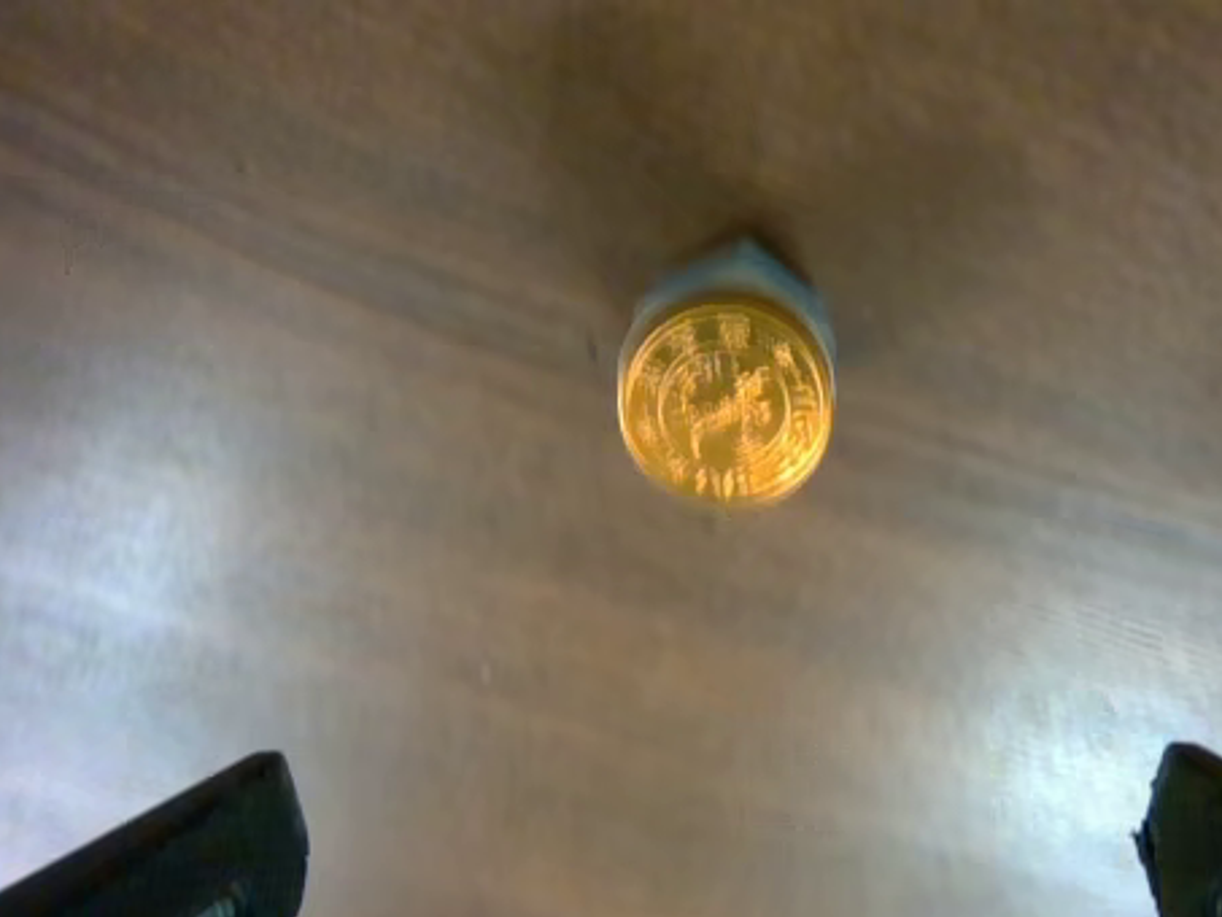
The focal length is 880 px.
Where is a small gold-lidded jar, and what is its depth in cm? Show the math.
Pixel: (726, 349)
Endpoints: (619, 374), (832, 374)
Size in the image = 832 - 619 = 213 px
Actual size: about 3.8 cm
Distance = focal length * actual size / size in the image = 880 * 3.8 / 213 = 15.7 cm
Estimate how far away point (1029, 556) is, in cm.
22.9
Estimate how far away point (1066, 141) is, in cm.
18.8
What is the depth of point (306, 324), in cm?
20.7
